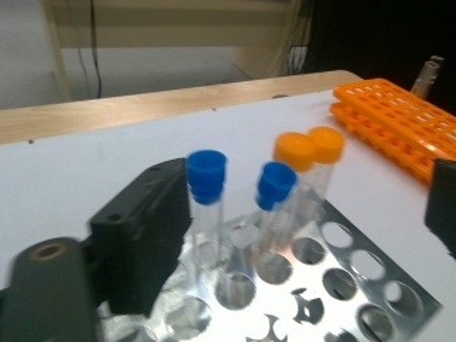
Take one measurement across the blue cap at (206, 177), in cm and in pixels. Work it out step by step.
True span ≈ 2.1 cm
Edge pixels: (206, 150), (206, 204)
Apparent span = 204 − 150 = 54 px
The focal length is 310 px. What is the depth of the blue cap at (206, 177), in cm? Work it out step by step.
Depth = focal length × true span / apparent span = 310 × 2.1 / 54 = 12.1 cm
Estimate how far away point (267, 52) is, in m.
1.91
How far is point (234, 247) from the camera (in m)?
0.16
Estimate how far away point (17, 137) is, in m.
0.32
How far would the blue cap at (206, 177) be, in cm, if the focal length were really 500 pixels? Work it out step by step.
Depth = focal length × true span / apparent span = 500 × 2.1 / 54 = 19.4 cm
